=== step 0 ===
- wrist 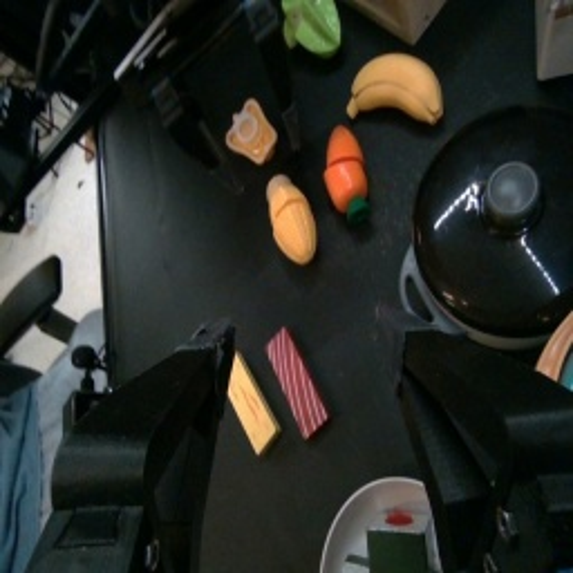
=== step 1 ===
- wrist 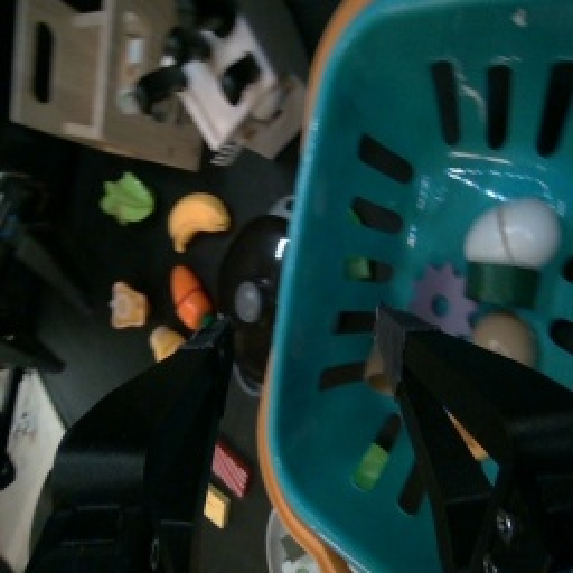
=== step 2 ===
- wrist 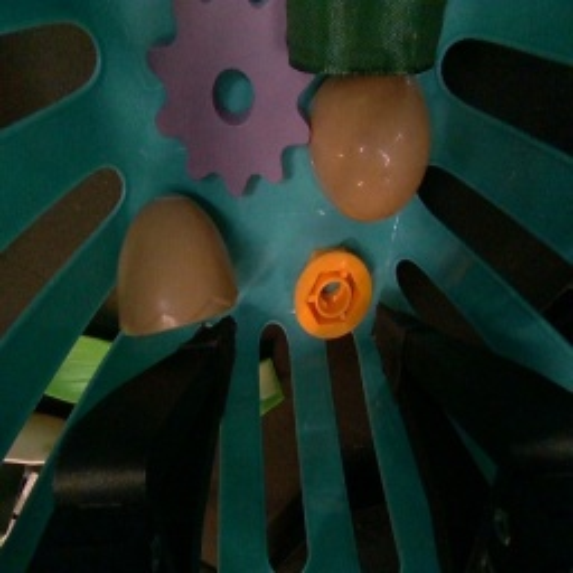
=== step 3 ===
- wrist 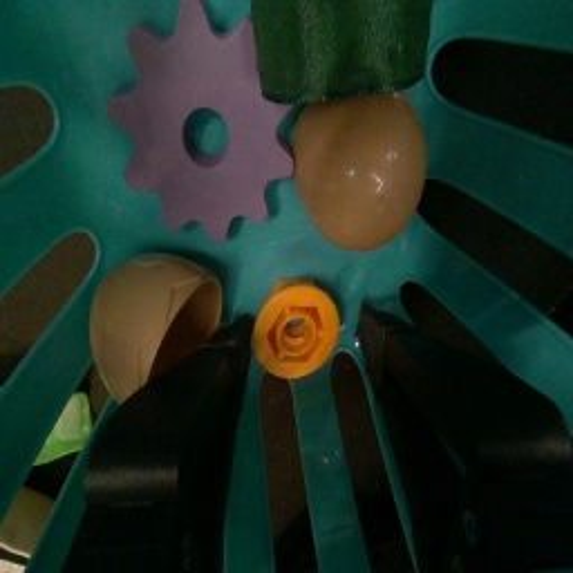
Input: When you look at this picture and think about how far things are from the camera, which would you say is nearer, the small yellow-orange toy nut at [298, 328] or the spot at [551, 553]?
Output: spot at [551, 553]
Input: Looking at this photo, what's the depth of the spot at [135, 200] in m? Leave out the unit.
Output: 0.12
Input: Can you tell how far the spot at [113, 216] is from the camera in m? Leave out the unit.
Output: 0.12
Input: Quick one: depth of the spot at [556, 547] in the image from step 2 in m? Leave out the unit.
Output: 0.06
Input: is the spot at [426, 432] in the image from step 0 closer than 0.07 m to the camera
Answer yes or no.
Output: no
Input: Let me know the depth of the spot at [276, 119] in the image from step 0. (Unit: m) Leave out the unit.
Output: 0.39
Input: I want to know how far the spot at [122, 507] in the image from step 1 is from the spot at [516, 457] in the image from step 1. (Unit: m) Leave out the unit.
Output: 0.08
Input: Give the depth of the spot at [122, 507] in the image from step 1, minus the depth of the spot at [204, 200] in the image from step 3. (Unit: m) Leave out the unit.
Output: -0.04
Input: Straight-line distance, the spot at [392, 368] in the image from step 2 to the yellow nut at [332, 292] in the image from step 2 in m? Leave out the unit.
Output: 0.04
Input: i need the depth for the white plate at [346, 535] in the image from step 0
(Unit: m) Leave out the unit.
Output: 0.23
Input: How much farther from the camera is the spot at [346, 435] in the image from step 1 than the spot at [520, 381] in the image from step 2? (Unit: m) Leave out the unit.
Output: 0.18
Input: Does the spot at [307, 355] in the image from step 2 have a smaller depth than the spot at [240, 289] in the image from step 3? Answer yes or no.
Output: no
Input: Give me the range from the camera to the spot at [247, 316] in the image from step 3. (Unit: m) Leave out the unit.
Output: 0.14
